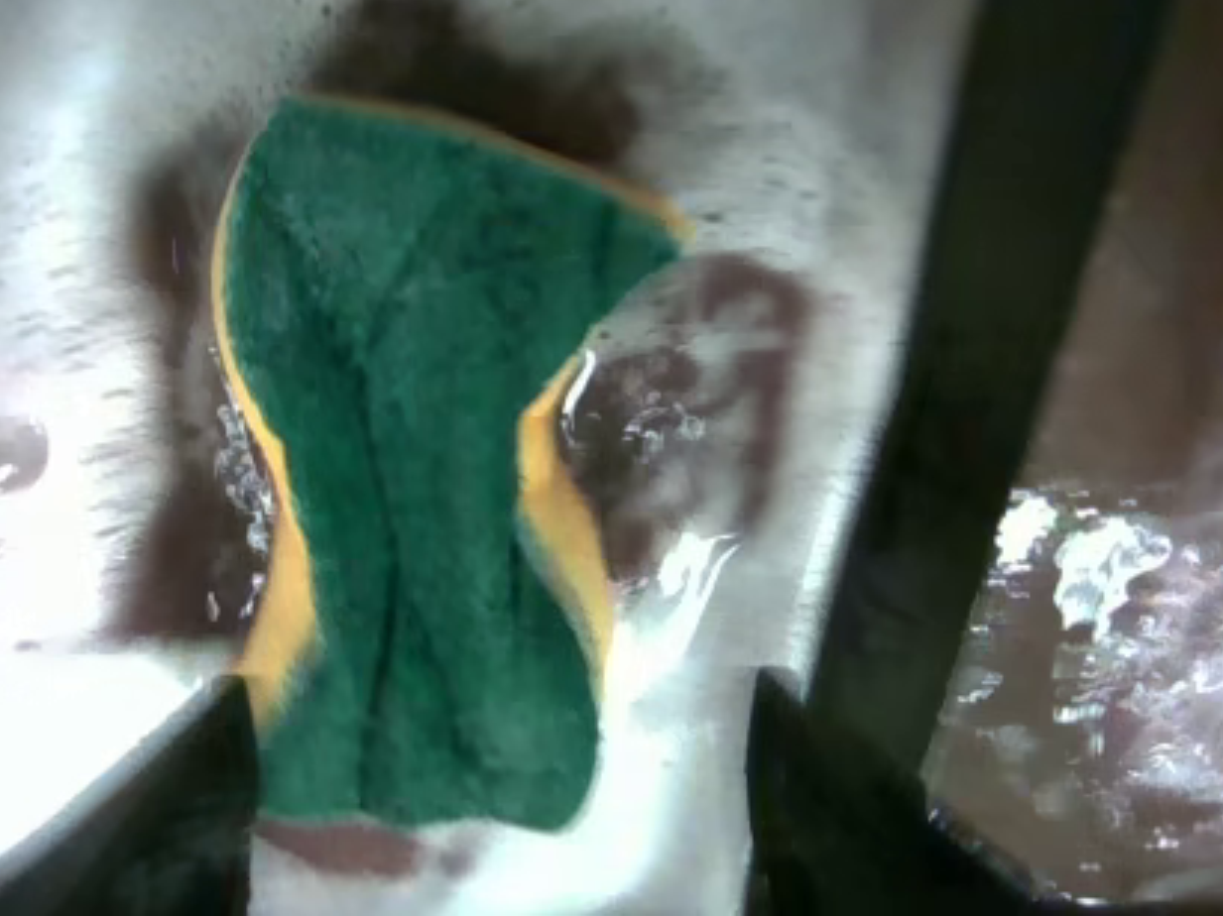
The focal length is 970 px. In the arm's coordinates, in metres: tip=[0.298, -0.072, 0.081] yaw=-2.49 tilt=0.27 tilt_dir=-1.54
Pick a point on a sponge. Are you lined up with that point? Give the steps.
Sponge: pixel (429, 251)
Going straight down, the gripper lands at: (449, 529)
Gap right in the image ≈ -0.003 m
Gap up in the image ≈ 0.041 m
Image right, in the arm's axes = (cos(yaw), sin(yaw)) = (cos(-2.49), sin(-2.49)) = (-0.795, -0.606)
Image up, in the arm's axes = (-sin(yaw), cos(yaw)) = (0.606, -0.795)
Move = gap right · image right + gap up · image up = -0.003 · (-0.795, -0.606) + 0.041 · (0.606, -0.795) = (0.027, -0.031) m
New position = tip + move = (0.298, -0.072) + (0.027, -0.031) = (0.325, -0.103) m
Distance to move = √(0.027² + (-0.031)²) = 0.041 m
Lined up (within 0.02 m)? 0.041 ≥ 0.02, so no
